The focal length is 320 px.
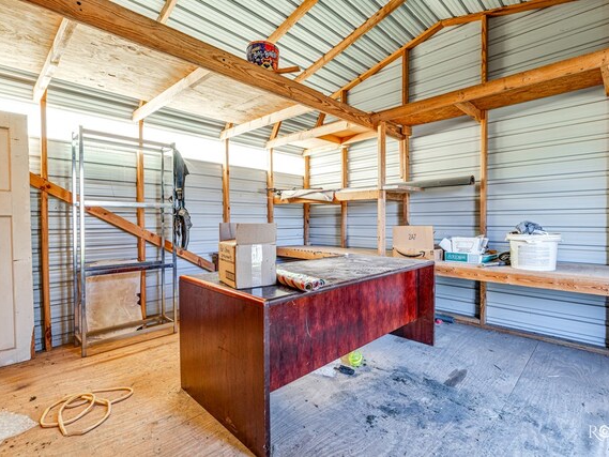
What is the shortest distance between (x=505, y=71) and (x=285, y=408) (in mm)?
3682

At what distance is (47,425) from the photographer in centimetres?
181

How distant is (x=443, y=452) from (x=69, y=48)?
3.31 meters

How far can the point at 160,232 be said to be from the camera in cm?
372

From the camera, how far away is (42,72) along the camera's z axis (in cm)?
254

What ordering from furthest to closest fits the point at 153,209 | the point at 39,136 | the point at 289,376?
the point at 153,209 → the point at 39,136 → the point at 289,376

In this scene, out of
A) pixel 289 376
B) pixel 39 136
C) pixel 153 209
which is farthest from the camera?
pixel 153 209

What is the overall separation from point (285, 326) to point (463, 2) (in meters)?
3.56

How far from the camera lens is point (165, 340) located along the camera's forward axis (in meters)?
3.12

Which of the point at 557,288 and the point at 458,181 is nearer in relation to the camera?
the point at 557,288

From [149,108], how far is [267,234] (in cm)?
226

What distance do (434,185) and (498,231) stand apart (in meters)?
0.84

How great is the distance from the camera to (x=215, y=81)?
2636 millimetres

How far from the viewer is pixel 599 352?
281 centimetres

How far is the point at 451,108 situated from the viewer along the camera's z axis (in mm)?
3269

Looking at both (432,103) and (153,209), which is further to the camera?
(153,209)

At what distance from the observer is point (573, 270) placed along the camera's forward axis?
264 cm

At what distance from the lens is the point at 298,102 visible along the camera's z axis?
8.88 feet

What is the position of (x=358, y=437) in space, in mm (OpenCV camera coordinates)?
(286, 1116, 1733)

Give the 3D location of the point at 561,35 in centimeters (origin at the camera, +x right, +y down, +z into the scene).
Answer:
(236, -177, 298)

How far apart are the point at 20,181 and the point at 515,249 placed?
163 inches

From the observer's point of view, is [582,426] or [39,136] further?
[39,136]

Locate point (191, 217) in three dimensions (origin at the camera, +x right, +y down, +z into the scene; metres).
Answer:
(-1.37, -0.13, 3.92)
